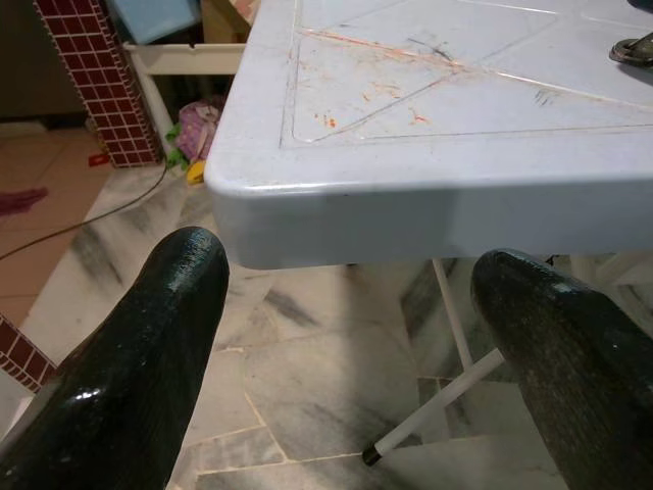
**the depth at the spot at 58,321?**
Approximately 1028 mm.

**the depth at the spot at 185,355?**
Approximately 72 mm.

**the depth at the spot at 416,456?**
Approximately 786 mm.

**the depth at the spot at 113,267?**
Approximately 1162 mm.

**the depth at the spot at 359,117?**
Approximately 194 mm.

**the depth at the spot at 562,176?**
Approximately 159 mm.

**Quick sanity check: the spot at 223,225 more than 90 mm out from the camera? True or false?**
True.

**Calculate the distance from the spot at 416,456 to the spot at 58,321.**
Approximately 910 mm.

